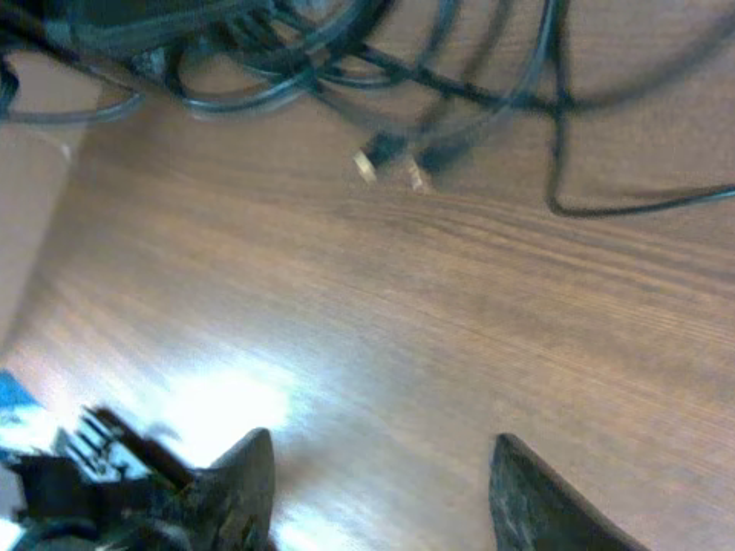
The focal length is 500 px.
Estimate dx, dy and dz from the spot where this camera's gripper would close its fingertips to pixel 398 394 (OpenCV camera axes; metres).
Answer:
(0.023, 0.065, 0.322)

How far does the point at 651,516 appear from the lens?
11.65 inches

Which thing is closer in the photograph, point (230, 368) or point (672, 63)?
point (672, 63)

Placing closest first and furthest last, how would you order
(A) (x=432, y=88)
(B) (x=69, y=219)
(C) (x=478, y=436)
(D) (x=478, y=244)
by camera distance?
(C) (x=478, y=436) < (D) (x=478, y=244) < (A) (x=432, y=88) < (B) (x=69, y=219)

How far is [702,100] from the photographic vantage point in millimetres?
333

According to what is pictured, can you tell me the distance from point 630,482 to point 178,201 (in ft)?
1.999

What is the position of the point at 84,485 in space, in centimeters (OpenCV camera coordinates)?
(-25.9, 19.4, 46.4)

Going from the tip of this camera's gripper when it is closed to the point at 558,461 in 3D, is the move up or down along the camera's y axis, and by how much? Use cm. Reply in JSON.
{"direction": "down", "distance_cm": 9.2}

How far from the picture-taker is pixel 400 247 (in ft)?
1.481

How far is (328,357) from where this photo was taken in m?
0.469

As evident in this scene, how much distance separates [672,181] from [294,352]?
0.355 m

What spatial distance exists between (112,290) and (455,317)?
0.542 meters

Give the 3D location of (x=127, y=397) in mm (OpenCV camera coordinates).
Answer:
(-304, 155, 642)

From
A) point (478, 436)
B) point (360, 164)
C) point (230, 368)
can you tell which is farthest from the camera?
point (230, 368)

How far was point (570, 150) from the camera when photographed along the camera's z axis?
0.380 m

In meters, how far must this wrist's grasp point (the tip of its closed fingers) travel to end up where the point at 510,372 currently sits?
0.293

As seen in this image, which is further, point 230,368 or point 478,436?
point 230,368

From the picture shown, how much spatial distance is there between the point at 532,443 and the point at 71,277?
29.80 inches

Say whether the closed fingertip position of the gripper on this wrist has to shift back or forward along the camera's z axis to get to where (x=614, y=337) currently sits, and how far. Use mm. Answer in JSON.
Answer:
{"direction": "forward", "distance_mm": 236}

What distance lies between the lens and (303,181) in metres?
0.546

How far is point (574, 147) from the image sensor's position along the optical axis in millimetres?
378

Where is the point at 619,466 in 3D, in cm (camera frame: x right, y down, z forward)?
(16.2, 12.3, 31.2)

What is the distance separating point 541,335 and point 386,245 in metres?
0.165

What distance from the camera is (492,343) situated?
0.380 metres

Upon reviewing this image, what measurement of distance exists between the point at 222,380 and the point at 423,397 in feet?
0.811

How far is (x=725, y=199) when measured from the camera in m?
0.311

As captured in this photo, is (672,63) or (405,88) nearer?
(672,63)
